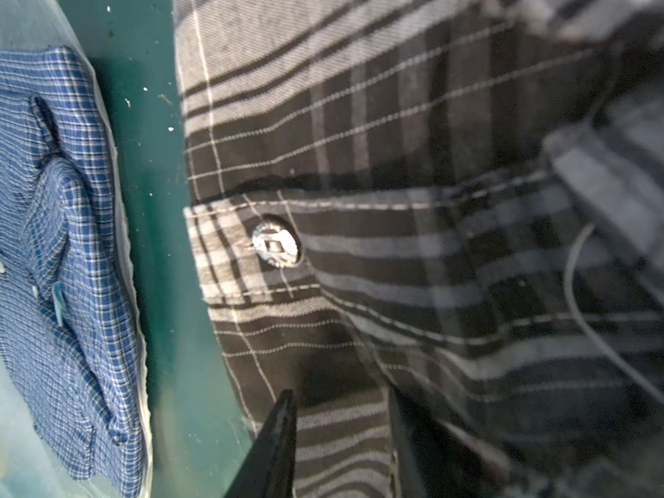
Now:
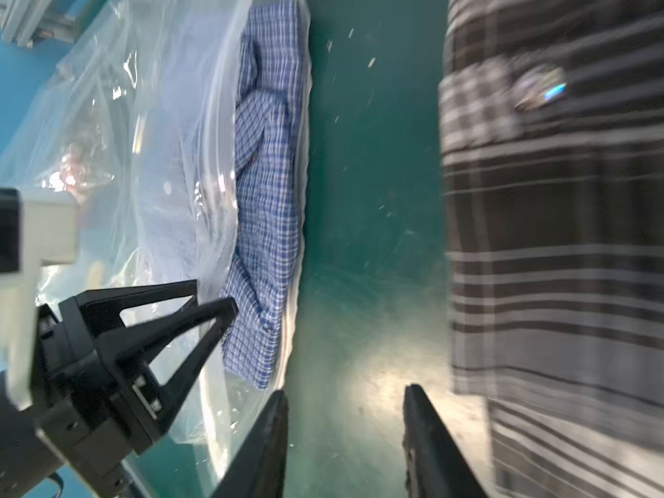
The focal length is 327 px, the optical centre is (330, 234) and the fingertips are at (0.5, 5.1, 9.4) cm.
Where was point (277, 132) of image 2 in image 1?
[80, 219]
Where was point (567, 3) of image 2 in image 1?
[286, 131]
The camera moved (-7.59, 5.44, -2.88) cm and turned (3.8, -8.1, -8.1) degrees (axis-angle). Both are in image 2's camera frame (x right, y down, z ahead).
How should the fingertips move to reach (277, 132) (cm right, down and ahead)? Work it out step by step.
Match in image 1: (80, 219)
Lens distortion: small
Corrected for the turn = (80, 219) rotated by (-3.8, 8.1, 8.1) degrees = (150, 212)
Shift in x = 150 − 277 = -127 px
Pixels from centre = 150 − 330 = -180 px
Depth = (focal length × move right − pixels from centre × move ahead) / shift = (327 × (-7.59) − (-180) × (-2.88)) / (-127) = (-2481.93 − 518.4) / (-127) = -3000.33 / (-127) = 23.6 cm
Right of the camera ≈ -3.8 cm
Down from the camera ≈ -6.9 cm
Offset = (right, down, depth) − fingertips = (-3.8, -6.9, 23.6) − (0.5, 5.1, 9.4) = (-4.3, -12.0, 14.2) cm
Would closing now pinch that exact spot? no
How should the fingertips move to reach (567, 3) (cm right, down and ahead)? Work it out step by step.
Match in image 1: (286, 131)
Lens distortion: small
Corrected for the turn = (286, 131) rotated by (-3.8, 8.1, 8.1) degrees = (346, 153)
Shift in x = 346 − 567 = -221 px
Pixels from centre = 346 − 330 = 16 px
Depth = (focal length × move right − pixels from centre × move ahead) / shift = (327 × (-7.59) − 16 × (-2.88)) / (-221) = (-2481.93 − (-46.08)) / (-221) = -2435.85 / (-221) = 11.0 cm
Right of the camera ≈ 8.0 cm
Down from the camera ≈ -7.3 cm
Offset = (right, down, depth) − fingertips = (8.0, -7.3, 11.0) − (0.5, 5.1, 9.4) = (7.5, -12.4, 1.6) cm
Would closing now pinch that exact spot? no
